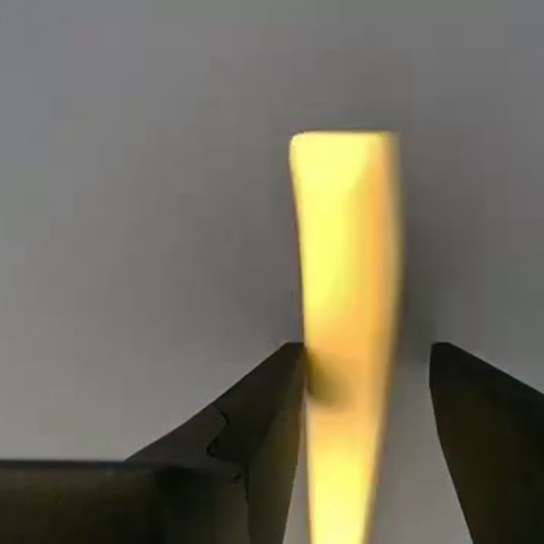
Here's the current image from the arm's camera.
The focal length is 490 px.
[request] Which gripper-frame move puts the fingers right at the yellow utensil at x=346, y=272 in centimetres?
[reply] left: 0.5, then up: 2.4, then back: 0.7
